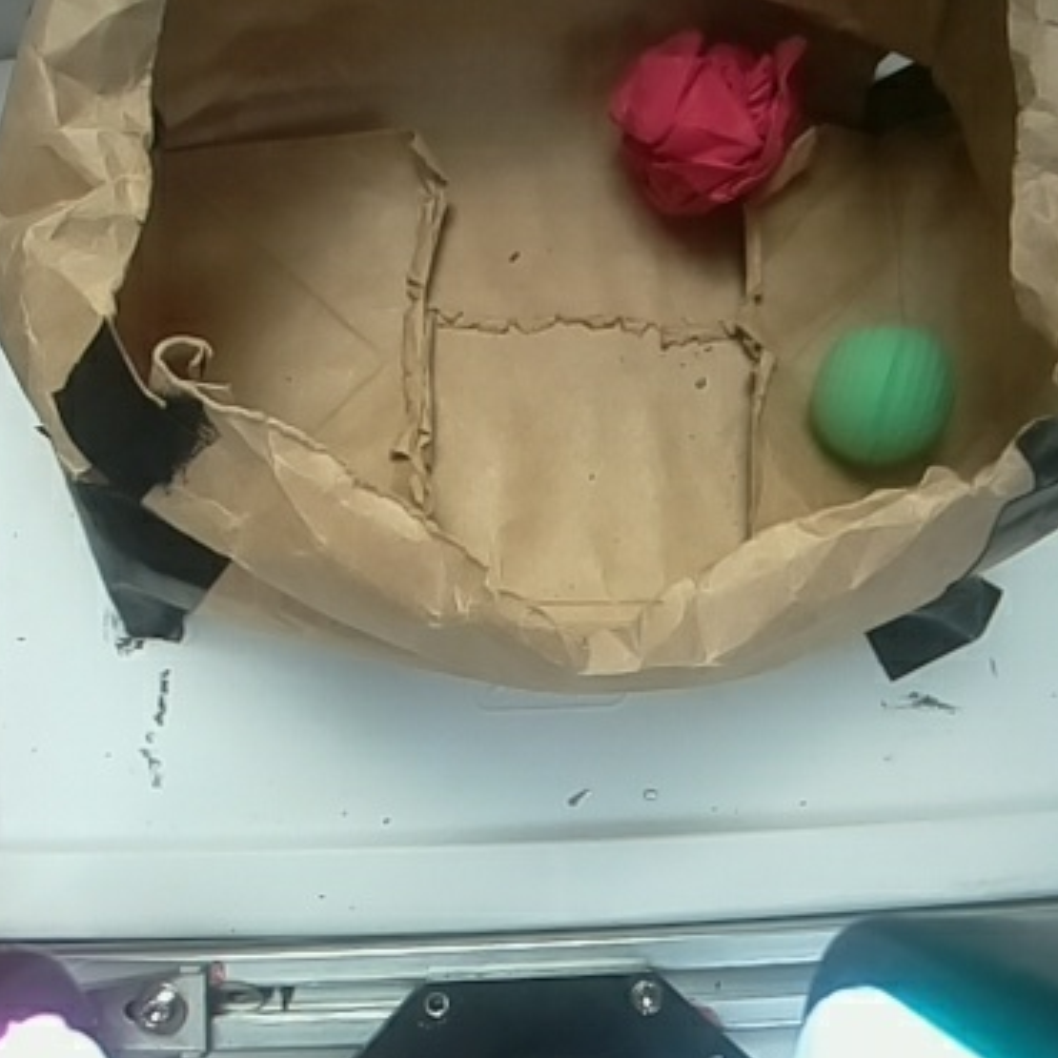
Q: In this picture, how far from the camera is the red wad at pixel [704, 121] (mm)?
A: 255
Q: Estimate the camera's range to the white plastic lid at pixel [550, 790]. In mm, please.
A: 298
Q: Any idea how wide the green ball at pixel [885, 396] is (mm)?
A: 43
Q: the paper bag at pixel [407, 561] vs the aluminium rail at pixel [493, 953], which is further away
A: aluminium rail
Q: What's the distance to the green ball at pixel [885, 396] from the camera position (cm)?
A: 28.4
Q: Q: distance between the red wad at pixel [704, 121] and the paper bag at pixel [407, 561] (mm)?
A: 170
